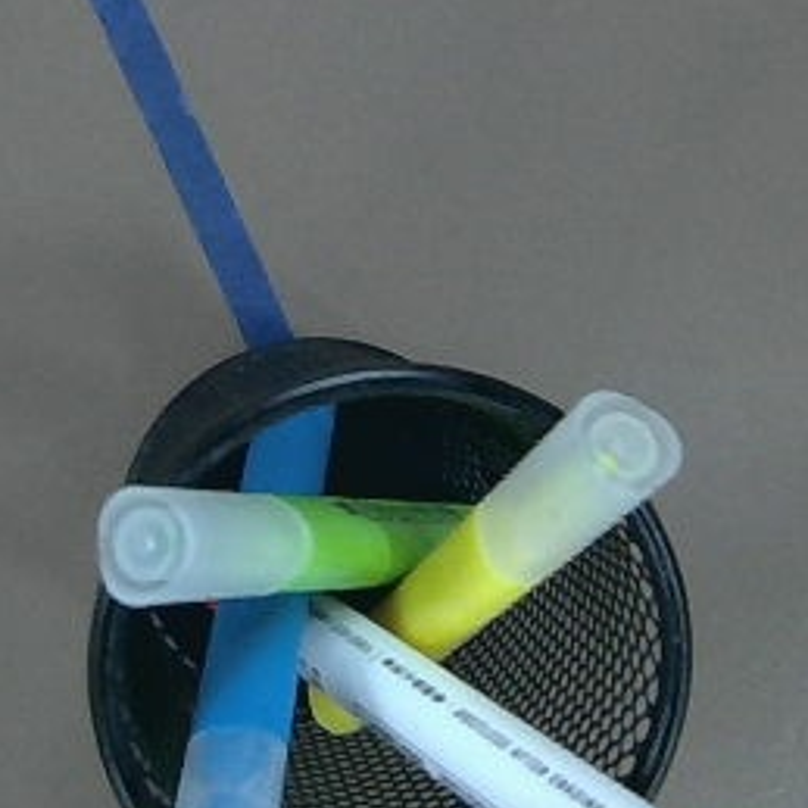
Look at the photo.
Prompt: Tell me if the yellow pen located at column 609, row 453 would slide into a 3 centimeters opening without touching the sides. Answer in JSON.
Response: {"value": true}

